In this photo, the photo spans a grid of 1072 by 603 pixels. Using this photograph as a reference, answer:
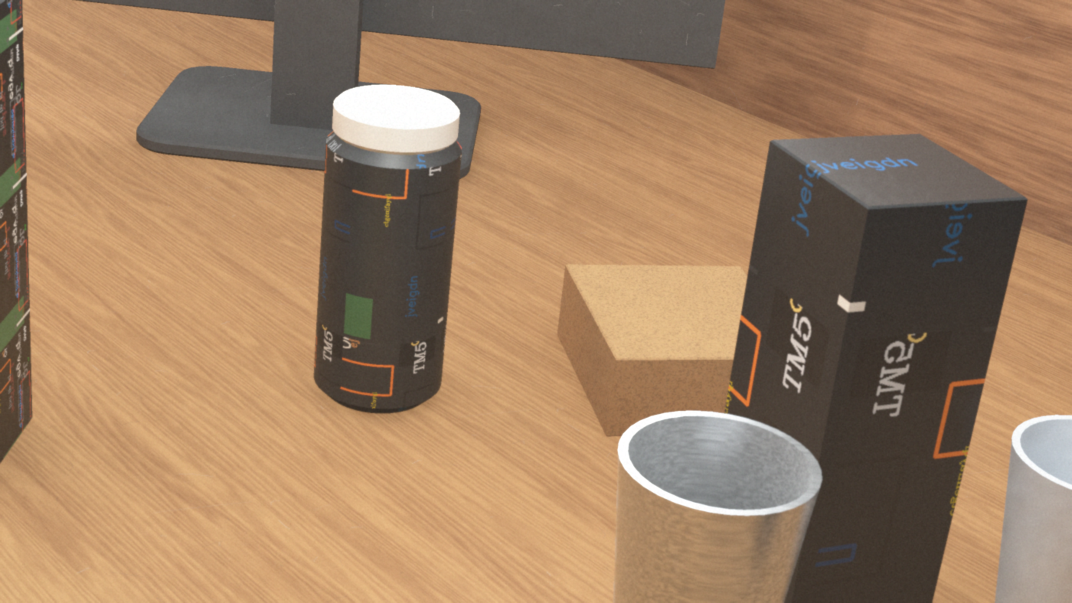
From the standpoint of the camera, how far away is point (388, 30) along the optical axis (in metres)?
1.143

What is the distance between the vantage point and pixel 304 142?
44.03 inches

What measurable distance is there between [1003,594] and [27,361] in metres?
0.432

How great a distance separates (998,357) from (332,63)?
0.471 metres

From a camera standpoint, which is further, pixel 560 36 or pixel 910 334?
pixel 560 36

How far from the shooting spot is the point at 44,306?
0.883m

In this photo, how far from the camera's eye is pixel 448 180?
77.5 cm

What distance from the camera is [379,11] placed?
113.8cm

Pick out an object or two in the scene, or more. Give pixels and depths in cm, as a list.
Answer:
- monitor (330, 63): 112.7 cm
- jar (387, 247): 77.2 cm

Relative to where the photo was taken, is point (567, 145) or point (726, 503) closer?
point (726, 503)

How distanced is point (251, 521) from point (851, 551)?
0.820 feet

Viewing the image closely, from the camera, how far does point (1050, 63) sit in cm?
110.1

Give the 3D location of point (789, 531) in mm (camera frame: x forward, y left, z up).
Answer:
(558, -83, -75)

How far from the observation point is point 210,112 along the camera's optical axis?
1.153m

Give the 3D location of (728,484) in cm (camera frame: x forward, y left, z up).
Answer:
(61.2, -6.9, -6.6)

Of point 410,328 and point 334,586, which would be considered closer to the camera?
point 334,586

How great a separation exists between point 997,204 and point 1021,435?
12.0cm

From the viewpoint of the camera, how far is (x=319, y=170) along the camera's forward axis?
1.101 m
